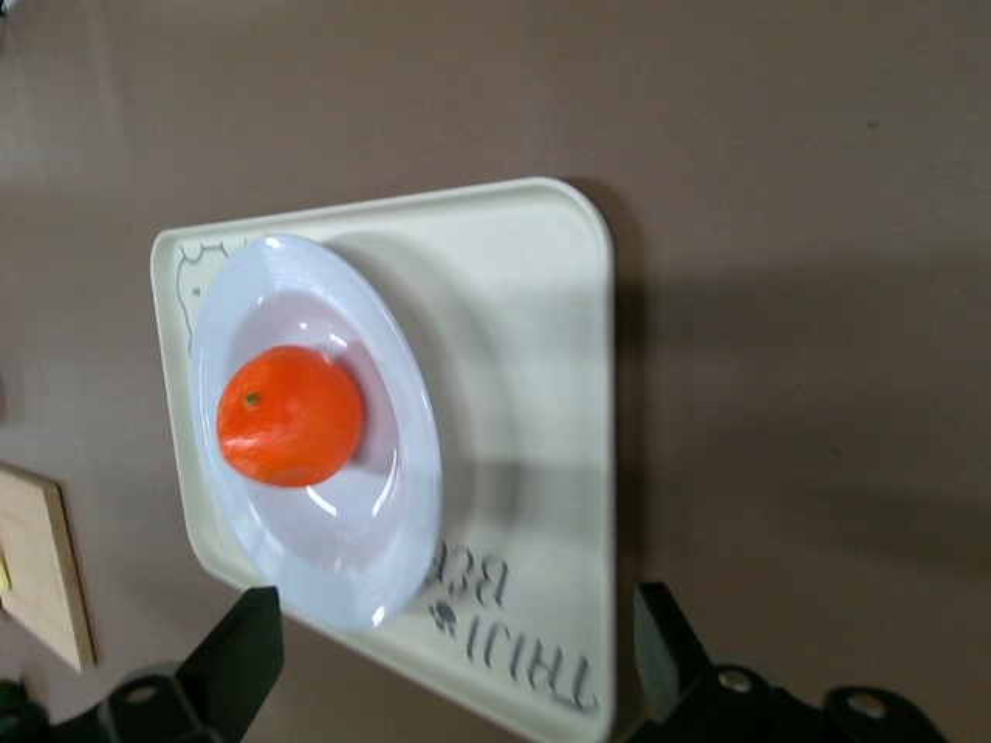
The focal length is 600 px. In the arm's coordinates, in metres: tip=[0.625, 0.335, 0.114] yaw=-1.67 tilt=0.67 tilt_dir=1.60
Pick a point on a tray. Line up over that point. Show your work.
Tray: at (536, 308)
Where the gripper would land: (635, 474)
Gap right in the picture ≈ -0.047 m
Gap up in the picture ≈ 0.068 m
Picture right, in the arm's axes = (cos(yaw), sin(yaw)) = (cos(-1.67), sin(-1.67)) = (-0.099, -0.995)
Picture up, in the arm's axes = (-sin(yaw), cos(yaw)) = (0.995, -0.099)
Move = gap right * picture right + gap up * picture up = -0.047 * (-0.099, -0.995) + 0.068 * (0.995, -0.099) = (0.072, 0.040) m
New position = tip + move = (0.625, 0.335) + (0.072, 0.040) = (0.697, 0.375) m
Distance to move = sqrt(0.072^2 + 0.040^2) = 0.082 m
Lined up before moving (within 0.02 m)? 0.082 >= 0.02, so no
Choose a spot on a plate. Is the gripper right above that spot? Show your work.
Plate: at (404, 465)
Where the gripper would land: (635, 474)
Gap right in the picture ≈ -0.124 m
Gap up in the picture ≈ -0.018 m
Picture right, in the arm's axes = (cos(yaw), sin(yaw)) = (cos(-1.67), sin(-1.67)) = (-0.099, -0.995)
Picture up, in the arm's axes = (-sin(yaw), cos(yaw)) = (0.995, -0.099)
Move = gap right * picture right + gap up * picture up = -0.124 * (-0.099, -0.995) + (-0.018) * (0.995, -0.099) = (-0.006, 0.125) m
New position = tip + move = (0.625, 0.335) + (-0.006, 0.125) = (0.619, 0.460) m
Distance to move = sqrt((-0.006)^2 + 0.125^2) = 0.125 m
Lined up (within 0.02 m)? 0.125 >= 0.02, so no
